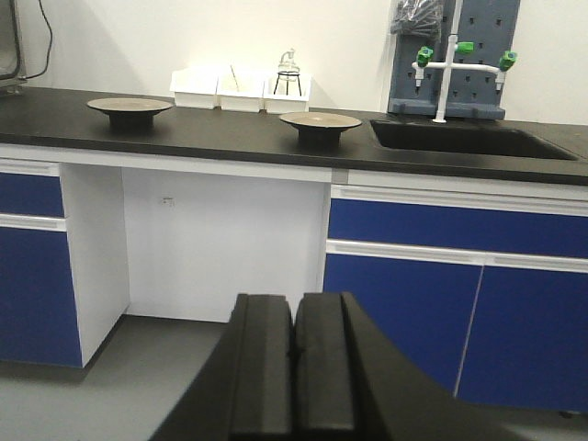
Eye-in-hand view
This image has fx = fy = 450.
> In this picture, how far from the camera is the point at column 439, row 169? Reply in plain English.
Close to 1047 millimetres.
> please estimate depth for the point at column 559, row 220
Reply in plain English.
Roughly 1097 millimetres from the viewpoint.
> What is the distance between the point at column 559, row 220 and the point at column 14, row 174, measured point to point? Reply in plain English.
That's roughly 1334 millimetres.
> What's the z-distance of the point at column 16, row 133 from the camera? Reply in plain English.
Looks like 1090 millimetres.
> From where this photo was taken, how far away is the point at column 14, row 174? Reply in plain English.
1138 millimetres.
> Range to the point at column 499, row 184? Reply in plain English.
Around 1062 millimetres.
